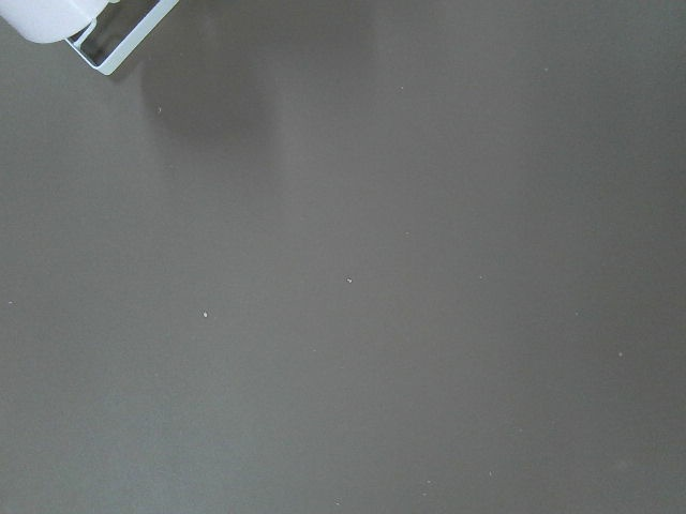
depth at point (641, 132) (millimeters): 342
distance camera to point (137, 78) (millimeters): 366
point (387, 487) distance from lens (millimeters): 364
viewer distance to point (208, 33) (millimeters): 361
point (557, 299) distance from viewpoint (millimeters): 351
